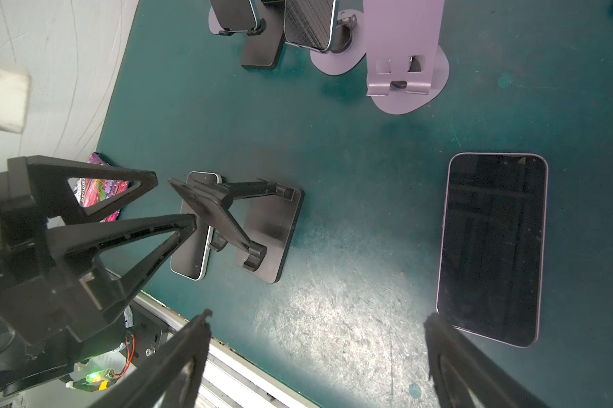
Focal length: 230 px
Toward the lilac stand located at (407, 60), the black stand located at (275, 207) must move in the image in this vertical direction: up.
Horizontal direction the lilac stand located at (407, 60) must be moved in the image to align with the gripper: left.
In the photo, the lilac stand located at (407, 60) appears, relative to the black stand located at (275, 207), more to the right.
